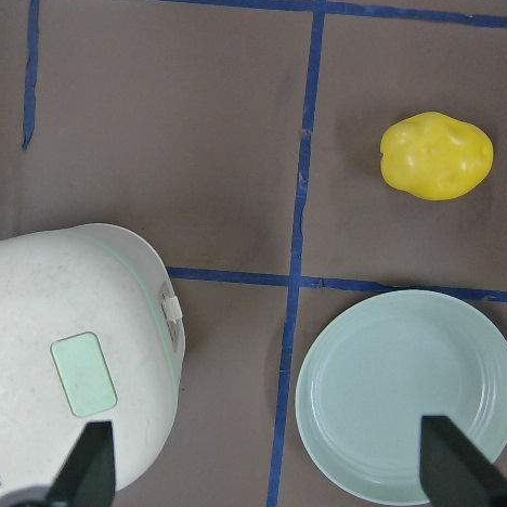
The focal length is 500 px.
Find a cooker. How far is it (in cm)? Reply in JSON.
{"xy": [18, 355], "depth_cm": 27.1}
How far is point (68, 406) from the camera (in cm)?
27.5
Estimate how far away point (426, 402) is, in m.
0.460
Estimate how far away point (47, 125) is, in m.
0.438
